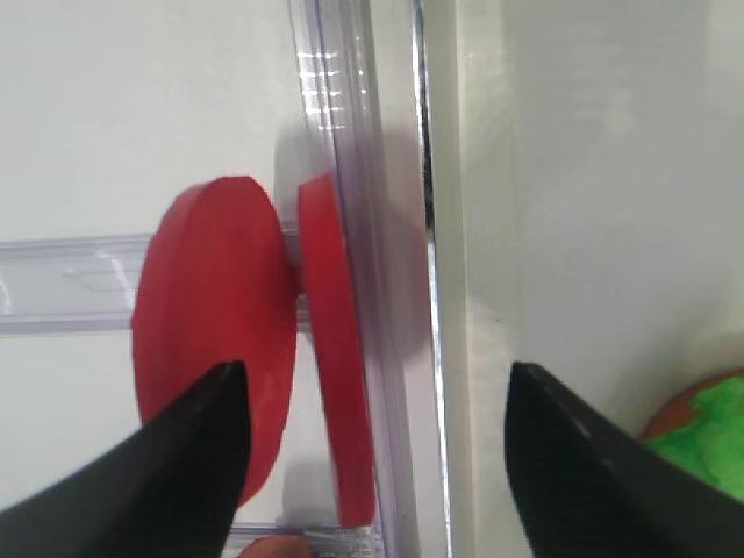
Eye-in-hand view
Input: Relative to my fingertips, how far to the side is the red tomato slice at column 329, row 290, in inches?
Output: 0.4 inches to the left
Input: If I want the jaws centered on the red tomato slice at column 329, row 290 vertically in the wrist view, how far up or down do I go, in inches?
Output: 0.9 inches up
